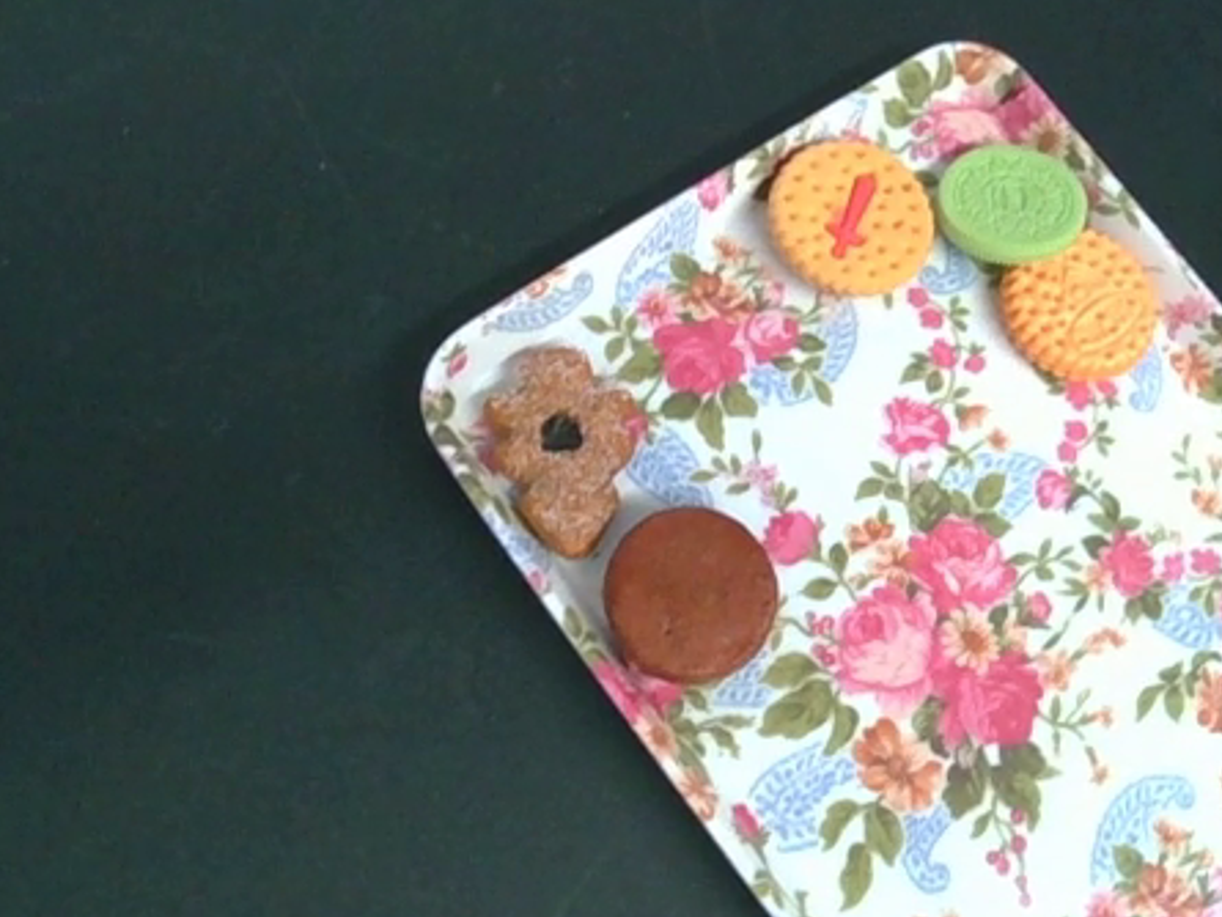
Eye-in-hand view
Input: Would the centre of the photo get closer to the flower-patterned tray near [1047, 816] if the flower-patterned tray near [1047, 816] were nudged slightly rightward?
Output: No.
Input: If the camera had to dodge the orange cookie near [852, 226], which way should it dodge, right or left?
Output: Left.
